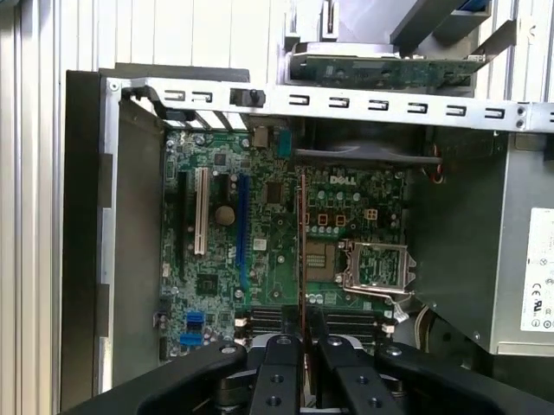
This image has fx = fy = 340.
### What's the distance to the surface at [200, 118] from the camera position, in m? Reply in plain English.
In camera coordinates, the surface at [200, 118] has a depth of 0.290 m.

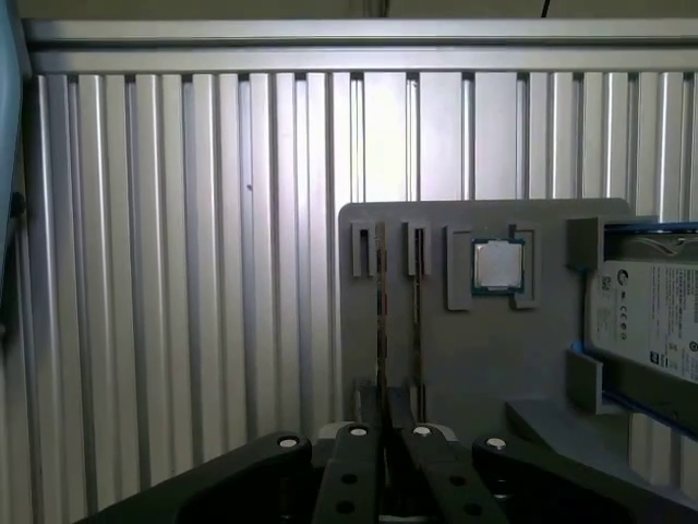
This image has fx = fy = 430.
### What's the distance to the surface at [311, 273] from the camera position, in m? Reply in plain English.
In camera coordinates, the surface at [311, 273] has a depth of 0.308 m.

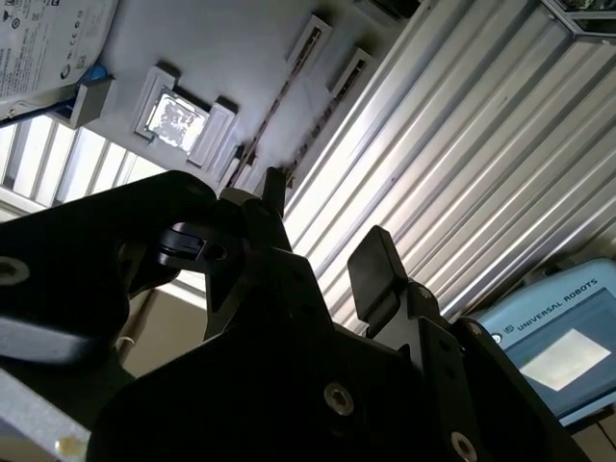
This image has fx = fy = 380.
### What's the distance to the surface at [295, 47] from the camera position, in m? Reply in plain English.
In camera coordinates, the surface at [295, 47] has a depth of 0.256 m.

